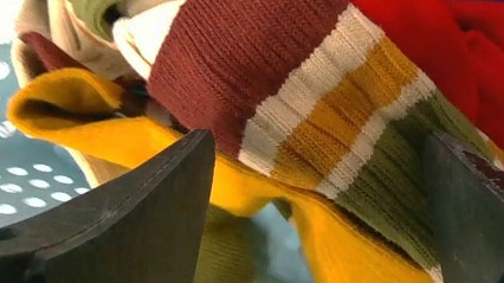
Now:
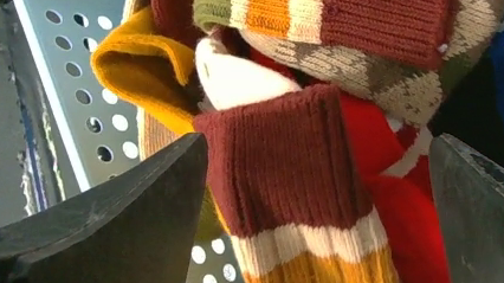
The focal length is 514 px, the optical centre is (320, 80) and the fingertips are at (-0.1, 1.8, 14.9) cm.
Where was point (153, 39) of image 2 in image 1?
[63, 71]
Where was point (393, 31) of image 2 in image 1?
out of view
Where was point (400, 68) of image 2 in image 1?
out of view
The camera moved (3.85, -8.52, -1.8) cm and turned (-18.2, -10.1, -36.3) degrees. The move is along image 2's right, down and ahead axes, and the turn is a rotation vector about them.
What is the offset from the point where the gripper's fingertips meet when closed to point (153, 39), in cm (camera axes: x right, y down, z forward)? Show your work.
Same point in image 1: (63, 71)
Lens distortion: small
Without the rotation = (63, 71) rotated by (18.2, 10.1, 36.3) degrees = (251, -215)
Shift in y = -215 - 39 = -254 px
Pixels from centre = -215 - 80 = -295 px
Depth = (focal length × move down - pixels from centre × move ahead) / shift = (514 × (-8.52) - (-295) × (-1.8)) / (-254) = (-4379.28 - 531) / (-254) = -4910.28 / (-254) = 19.3 cm
Right of the camera = (x - centre x) × depth / focal length = (153 - 320) × 19.3 / 514 = -6.3 cm
Down from the camera = (y - centre y) × depth / focal length = (39 - 80) × 19.3 / 514 = -1.5 cm
From the fingertips = (right, down, depth) - fingertips = (-6.3, -1.5, 19.3) - (-0.1, 1.8, 14.9) = (-6.2, -3.3, 4.4) cm
Between the fingers? no
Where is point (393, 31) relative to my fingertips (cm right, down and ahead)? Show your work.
Same point in image 1: out of view, so can't triangulate
Depth by eye ≈ 16.3 cm
Right of the camera = (x - centre x) × depth / focal length = (393 - 320) × 16.3 / 514 = 2.3 cm
Down from the camera = (y - centre y) × depth / focal length = (31 - 80) × 16.3 / 514 = -1.6 cm
From the fingertips = (right, down, depth) - fingertips = (2.3, -1.6, 16.3) - (-0.1, 1.8, 14.9) = (2.4, -3.4, 1.4) cm
Between the fingers? no
